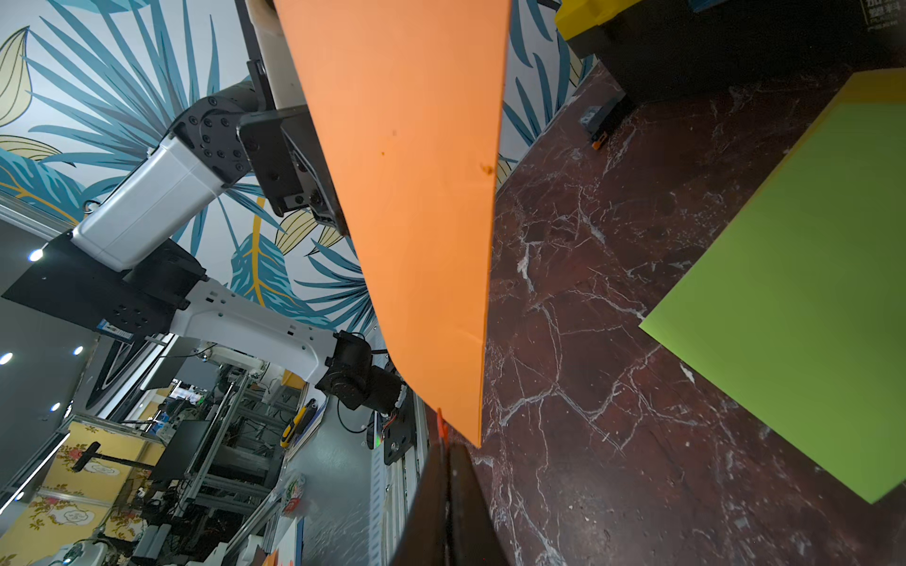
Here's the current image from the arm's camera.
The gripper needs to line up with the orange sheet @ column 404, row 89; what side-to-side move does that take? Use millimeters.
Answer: left: 10
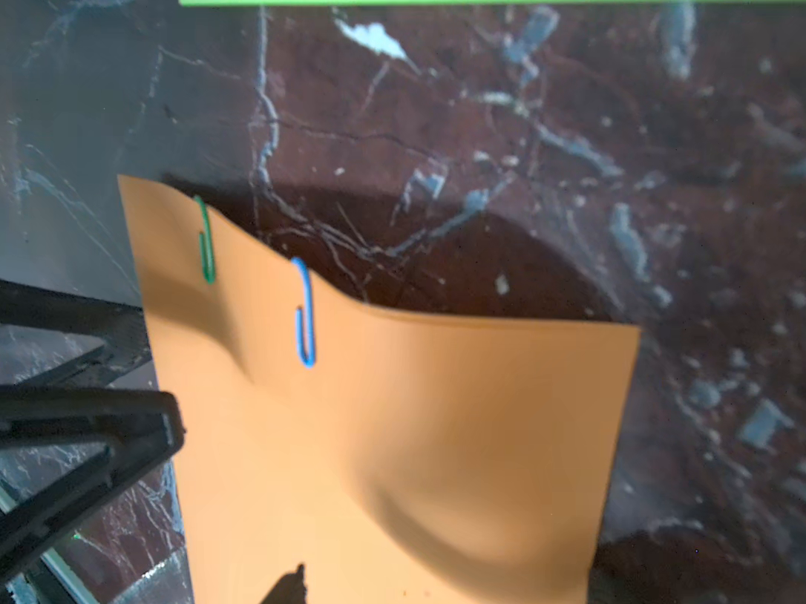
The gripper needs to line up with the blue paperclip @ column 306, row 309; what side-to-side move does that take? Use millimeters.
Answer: left: 33
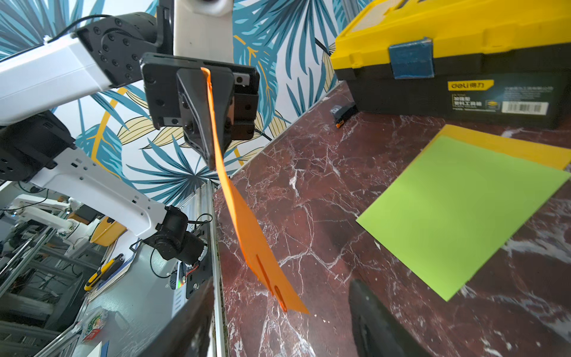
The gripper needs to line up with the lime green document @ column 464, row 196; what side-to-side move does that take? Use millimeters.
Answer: right: 263
